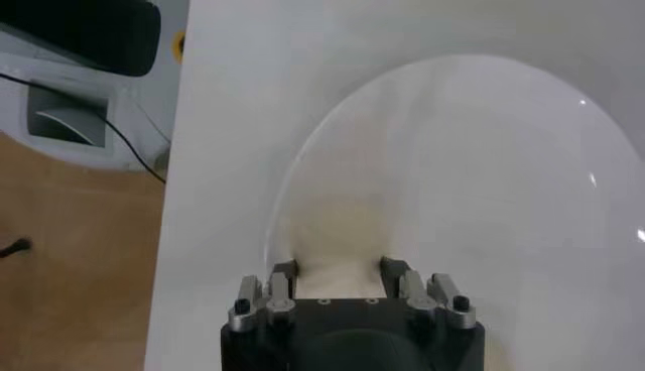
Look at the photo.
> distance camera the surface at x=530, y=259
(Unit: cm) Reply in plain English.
The range from the camera to the surface at x=530, y=259 is 27 cm.
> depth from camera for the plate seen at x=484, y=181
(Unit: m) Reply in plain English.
Along the camera's viewing axis, the plate seen at x=484, y=181 is 0.27 m out.
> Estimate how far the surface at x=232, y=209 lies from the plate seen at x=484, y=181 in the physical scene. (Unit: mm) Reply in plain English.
The plate seen at x=484, y=181 and the surface at x=232, y=209 are 201 mm apart.
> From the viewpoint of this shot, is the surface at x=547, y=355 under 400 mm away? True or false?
True
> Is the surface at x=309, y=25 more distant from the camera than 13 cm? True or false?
True
